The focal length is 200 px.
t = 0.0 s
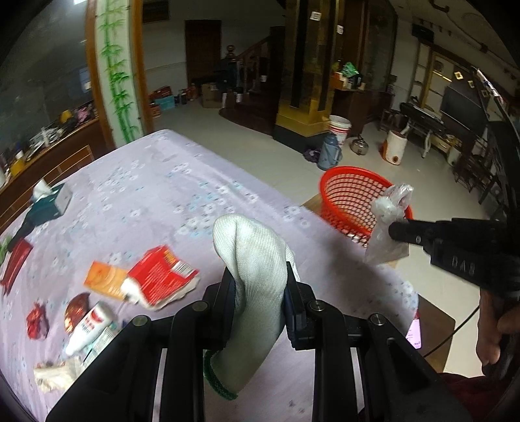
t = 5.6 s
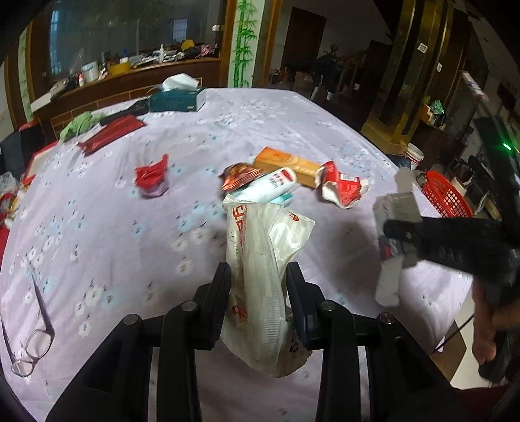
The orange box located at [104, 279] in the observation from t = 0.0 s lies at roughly 21.4 centimetres from the camera.
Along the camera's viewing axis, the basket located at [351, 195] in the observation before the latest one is 45.2 centimetres out.
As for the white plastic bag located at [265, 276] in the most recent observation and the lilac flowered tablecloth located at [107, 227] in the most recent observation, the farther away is the lilac flowered tablecloth.
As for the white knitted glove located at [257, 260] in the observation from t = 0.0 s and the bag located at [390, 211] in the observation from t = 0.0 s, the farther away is the bag.
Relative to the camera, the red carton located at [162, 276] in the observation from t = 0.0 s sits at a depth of 24.1 centimetres.
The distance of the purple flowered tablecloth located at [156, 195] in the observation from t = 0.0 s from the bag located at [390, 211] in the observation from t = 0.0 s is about 41.0 centimetres.
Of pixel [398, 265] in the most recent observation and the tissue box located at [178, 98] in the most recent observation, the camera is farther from the tissue box located at [178, 98] in the most recent observation.
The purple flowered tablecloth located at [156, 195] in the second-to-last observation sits 38.1 centimetres from the camera.
